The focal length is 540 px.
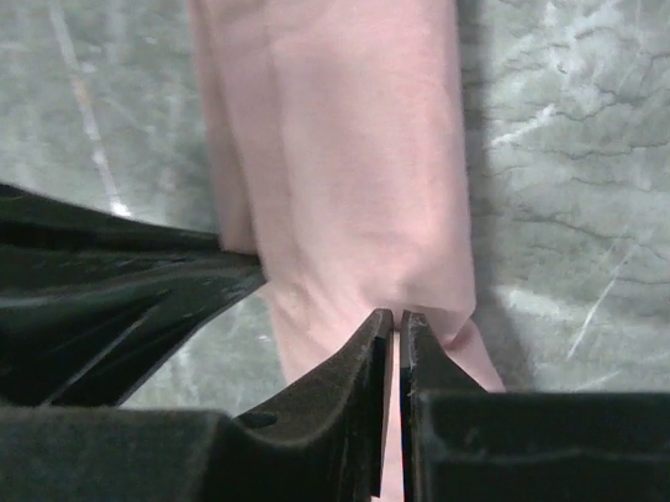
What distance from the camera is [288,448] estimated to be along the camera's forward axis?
0.150 feet

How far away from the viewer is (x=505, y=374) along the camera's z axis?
0.171 meters

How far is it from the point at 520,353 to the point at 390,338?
46 mm

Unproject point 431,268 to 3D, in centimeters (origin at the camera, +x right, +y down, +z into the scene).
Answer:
(2.9, 0.5, 15.5)

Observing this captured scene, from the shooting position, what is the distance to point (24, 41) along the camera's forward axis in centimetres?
22.3

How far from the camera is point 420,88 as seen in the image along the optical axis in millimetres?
137

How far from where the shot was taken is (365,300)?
17.4cm

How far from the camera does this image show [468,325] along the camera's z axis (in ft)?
0.537

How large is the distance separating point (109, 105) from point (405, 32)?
128mm

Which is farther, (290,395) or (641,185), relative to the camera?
(641,185)

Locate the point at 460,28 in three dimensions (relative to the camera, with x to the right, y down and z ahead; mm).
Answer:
(32, -56, 131)

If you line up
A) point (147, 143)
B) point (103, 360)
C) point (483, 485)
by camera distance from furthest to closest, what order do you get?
point (147, 143) > point (103, 360) > point (483, 485)

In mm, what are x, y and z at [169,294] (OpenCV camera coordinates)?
(-50, 13, 175)

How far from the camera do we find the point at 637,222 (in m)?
0.127

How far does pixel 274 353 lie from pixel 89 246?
93 mm

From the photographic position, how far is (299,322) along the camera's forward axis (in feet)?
0.647

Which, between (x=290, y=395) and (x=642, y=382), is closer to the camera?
(x=290, y=395)

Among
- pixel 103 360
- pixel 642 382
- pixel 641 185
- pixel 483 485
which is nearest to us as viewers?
pixel 483 485

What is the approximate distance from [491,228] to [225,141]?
9.2 centimetres

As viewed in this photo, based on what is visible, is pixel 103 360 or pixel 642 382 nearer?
pixel 642 382

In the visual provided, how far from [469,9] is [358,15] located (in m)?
0.030

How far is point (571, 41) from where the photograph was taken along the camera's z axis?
11.8cm

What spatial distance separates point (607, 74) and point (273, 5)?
3.66 inches
